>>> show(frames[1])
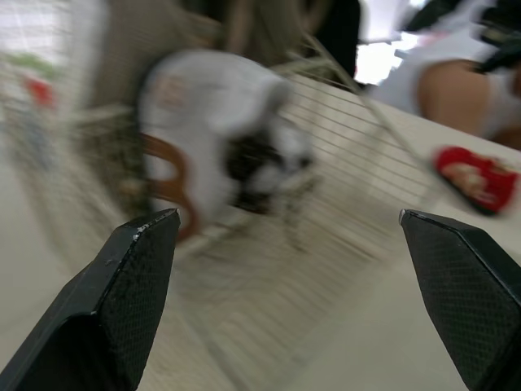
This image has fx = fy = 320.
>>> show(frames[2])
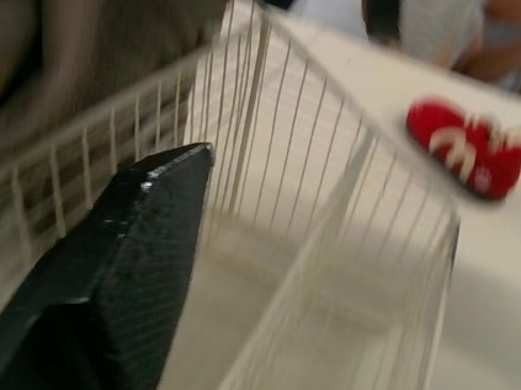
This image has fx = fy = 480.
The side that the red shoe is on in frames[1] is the right.
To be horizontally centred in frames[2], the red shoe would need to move left.
